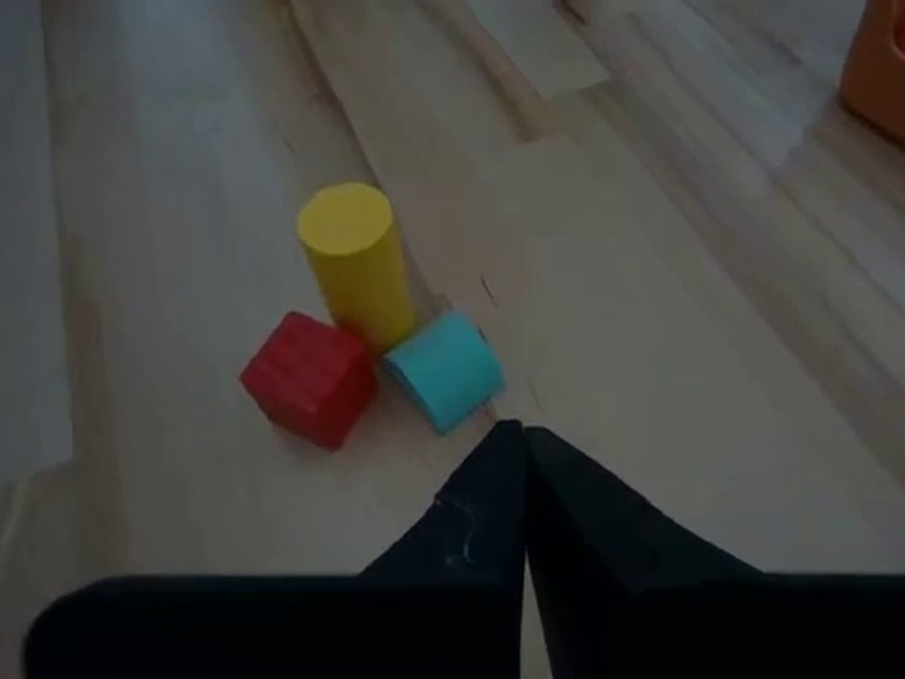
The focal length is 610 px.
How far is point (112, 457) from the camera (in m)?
0.21
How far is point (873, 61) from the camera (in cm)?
26.8
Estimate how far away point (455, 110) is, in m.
0.31
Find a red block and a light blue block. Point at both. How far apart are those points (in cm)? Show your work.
Red block: pixel (306, 376), depth ≈ 19.2 cm
Light blue block: pixel (445, 366), depth ≈ 20.8 cm
Gap across the image ≈ 4.3 cm
Depth gap = 20.8 - 19.2 = 1.6 cm
Distance = √(gap across the image² + depth gap²) = √(4.3² + 1.6²) = 4.6 cm
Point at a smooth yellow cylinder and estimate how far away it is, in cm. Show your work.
Location: (347, 234)
Opposite edges: (318, 282), (401, 255)
Size in pixels = √((401 - 318)² + (282 - 255)²) = 87 px
Real size ≈ 2.7 cm
Depth = focal length · real size / size in pixels = 610 · 2.7 / 87 = 18.9 cm
